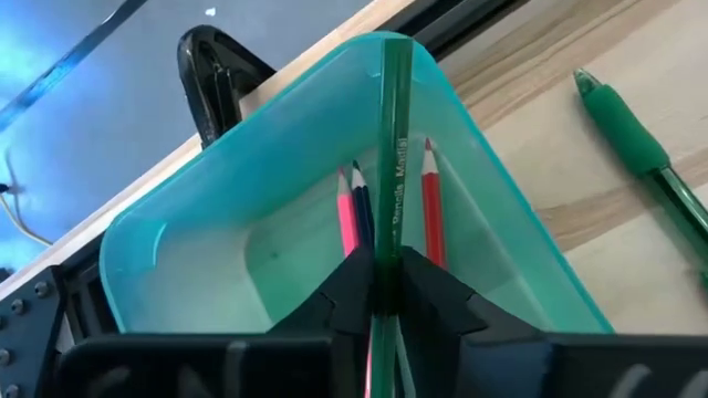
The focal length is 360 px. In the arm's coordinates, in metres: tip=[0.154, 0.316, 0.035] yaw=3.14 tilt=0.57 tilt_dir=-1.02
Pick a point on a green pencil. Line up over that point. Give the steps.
Green pencil: at (393, 156)
Spot straight below the gripper: (416, 259)
Offset right in the picture: about 0.008 m, ignoring height (the point only appears left of the landing spot because of the viewpoint)
Offset up in the picture: about 0.027 m
Picture right, in the arm's axes = (cos(yaw), sin(yaw)) = (cos(3.14), sin(3.14)) = (-1.000, 0.002)
Picture up, in the arm's axes = (-sin(yaw), cos(yaw)) = (-0.002, -1.000)
Move = offset right * picture right + offset up * picture up = 0.008 * (-1.000, 0.002) + 0.027 * (-0.002, -1.000) = (-0.008, -0.027) m
Target = tip + move = (0.154, 0.316) + (-0.008, -0.027) = (0.146, 0.289) m
Distance to move = sqrt((-0.008)^2 + (-0.027)^2) = 0.028 m
Lined up before the move (within 0.02 m)? 0.028 >= 0.02, so no
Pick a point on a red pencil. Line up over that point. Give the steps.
Red pencil: at (430, 205)
Spot straight below the gripper: (416, 259)
Offset right in the picture: about 0.007 m
Offset up in the picture: about 0.023 m
Picture right, in the arm's axes = (cos(yaw), sin(yaw)) = (cos(3.14), sin(3.14)) = (-1.000, 0.002)
Picture up, in the arm's axes = (-sin(yaw), cos(yaw)) = (-0.002, -1.000)
Move = offset right * picture right + offset up * picture up = 0.007 * (-1.000, 0.002) + 0.023 * (-0.002, -1.000) = (-0.007, -0.023) m
Target = tip + move = (0.154, 0.316) + (-0.007, -0.023) = (0.147, 0.293) m
Distance to move = sqrt((-0.007)^2 + (-0.023)^2) = 0.024 m
Lined up before the move (within 0.02 m)? 0.024 >= 0.02, so no
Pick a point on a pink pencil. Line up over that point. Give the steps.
Pink pencil: at (349, 222)
Spot straight below the gripper: (416, 259)
Offset right in the picture: about -0.029 m
Offset up in the picture: about 0.017 m
Picture right, in the arm's axes = (cos(yaw), sin(yaw)) = (cos(3.14), sin(3.14)) = (-1.000, 0.002)
Picture up, in the arm's axes = (-sin(yaw), cos(yaw)) = (-0.002, -1.000)
Move = offset right * picture right + offset up * picture up = -0.029 * (-1.000, 0.002) + 0.017 * (-0.002, -1.000) = (0.029, -0.017) m
Target = tip + move = (0.154, 0.316) + (0.029, -0.017) = (0.183, 0.299) m
Distance to move = sqrt(0.029^2 + (-0.017)^2) = 0.034 m
Lined up before the move (within 0.02 m)? 0.034 >= 0.02, so no
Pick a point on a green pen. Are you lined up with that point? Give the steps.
Green pen: at (636, 145)
Spot straight below the gripper: (416, 259)
Offset right in the picture: about 0.082 m
Offset up in the picture: about 0.041 m
Picture right, in the arm's axes = (cos(yaw), sin(yaw)) = (cos(3.14), sin(3.14)) = (-1.000, 0.002)
Picture up, in the arm's axes = (-sin(yaw), cos(yaw)) = (-0.002, -1.000)
Move = offset right * picture right + offset up * picture up = 0.082 * (-1.000, 0.002) + 0.041 * (-0.002, -1.000) = (-0.082, -0.041) m
Target = tip + move = (0.154, 0.316) + (-0.082, -0.041) = (0.072, 0.275) m
Distance to move = sqrt((-0.082)^2 + (-0.041)^2) = 0.092 m
Lined up (within 0.02 m)? 0.092 >= 0.02, so no
